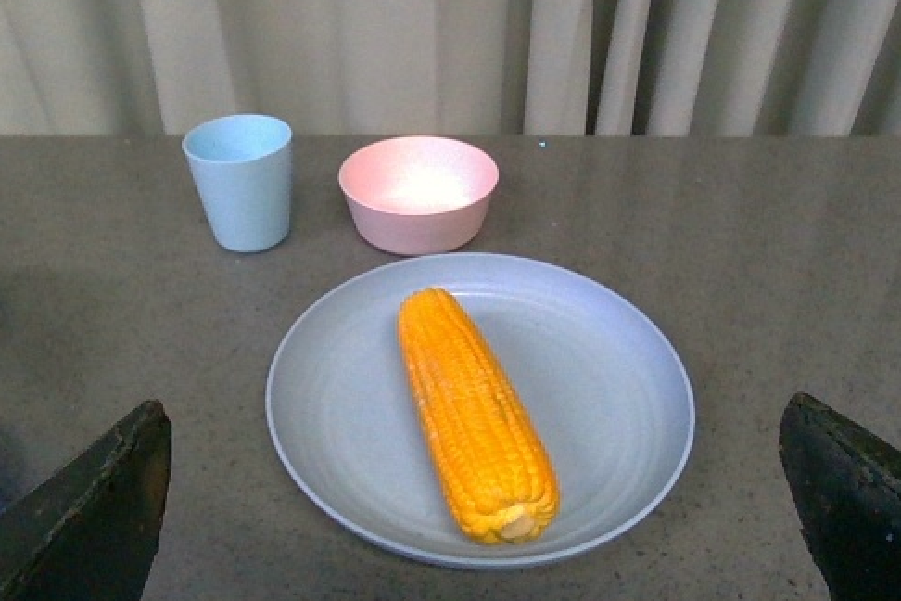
What's the corn's width? Tell me briefly.
The estimated width of the corn is 0.049 m.
What is the distance between the camera and the corn? Tell me briefly.
From the viewpoint of this photo, the corn is 0.359 m away.
